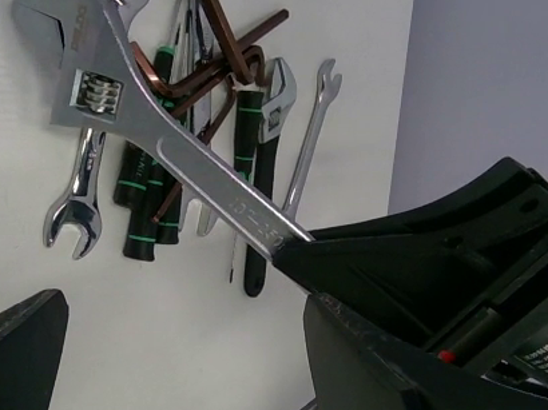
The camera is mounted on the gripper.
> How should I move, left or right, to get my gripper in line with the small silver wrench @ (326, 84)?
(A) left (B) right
(B)
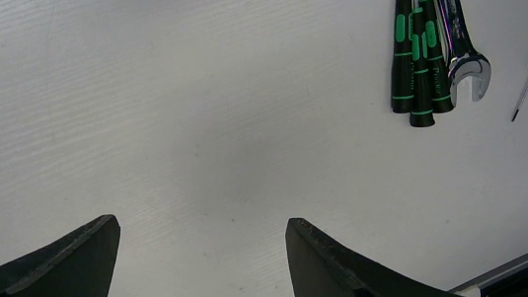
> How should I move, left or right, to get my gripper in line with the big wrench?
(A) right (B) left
(A)
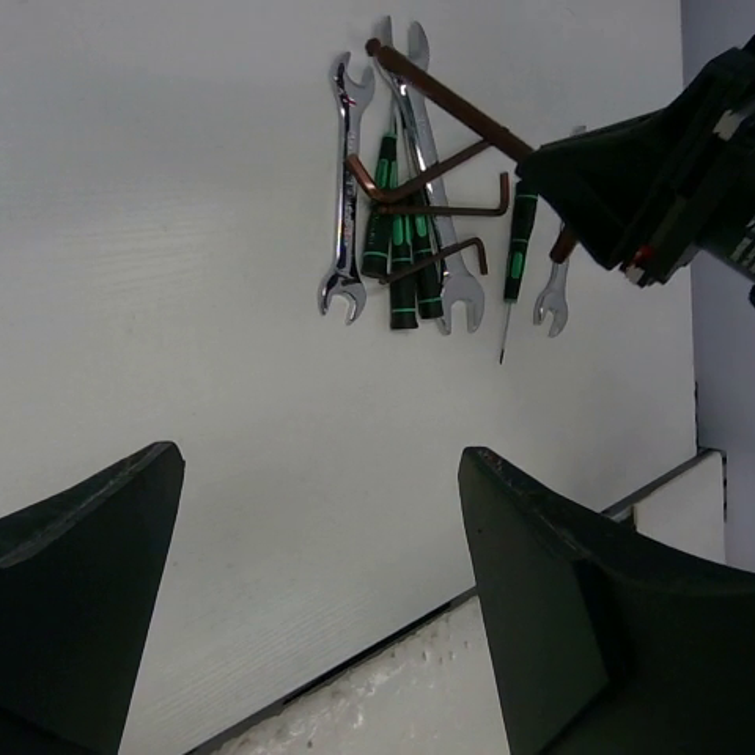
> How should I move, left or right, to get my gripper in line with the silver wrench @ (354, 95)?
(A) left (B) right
(B)
